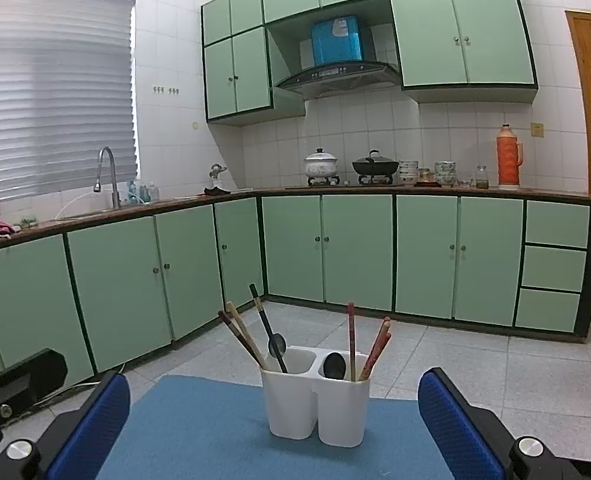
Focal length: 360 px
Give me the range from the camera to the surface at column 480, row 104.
Around 208.1 centimetres.
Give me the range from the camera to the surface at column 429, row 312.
Around 199.3 centimetres.
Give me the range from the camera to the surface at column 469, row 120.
Around 214.3 centimetres.
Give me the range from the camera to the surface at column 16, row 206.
Around 153.1 centimetres.
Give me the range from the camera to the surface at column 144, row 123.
Around 226.5 centimetres.
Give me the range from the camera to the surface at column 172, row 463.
Around 42.1 centimetres.
